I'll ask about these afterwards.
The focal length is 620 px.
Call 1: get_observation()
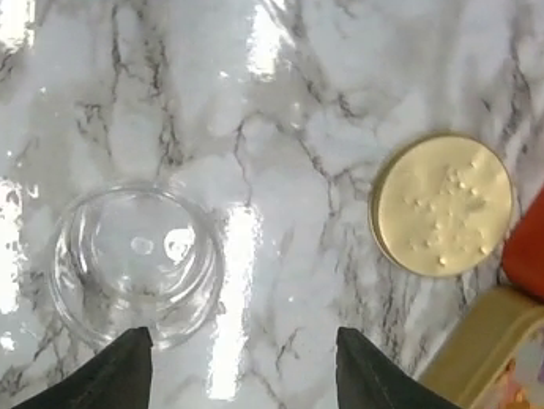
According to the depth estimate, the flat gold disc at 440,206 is 0.356 m from the camera.
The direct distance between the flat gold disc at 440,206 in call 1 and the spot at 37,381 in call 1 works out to 0.252 m.
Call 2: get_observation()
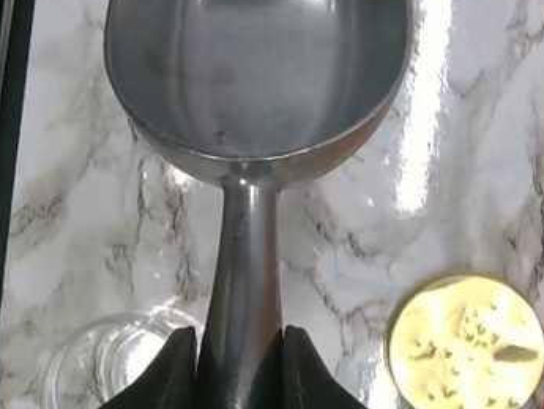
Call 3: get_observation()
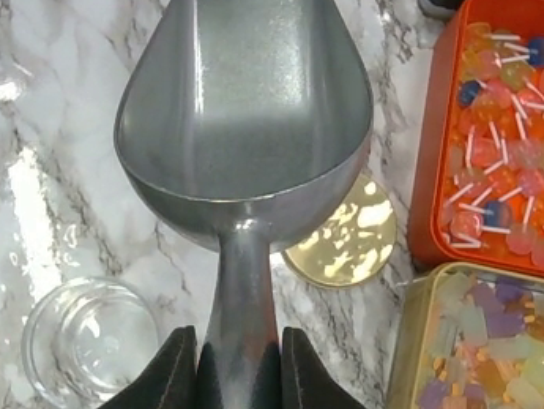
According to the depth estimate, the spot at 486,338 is 0.414 m from the camera.
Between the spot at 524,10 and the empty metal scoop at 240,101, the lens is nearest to the empty metal scoop at 240,101.
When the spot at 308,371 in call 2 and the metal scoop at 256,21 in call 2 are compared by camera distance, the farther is the metal scoop at 256,21 in call 2.
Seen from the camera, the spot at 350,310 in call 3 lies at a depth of 0.429 m.
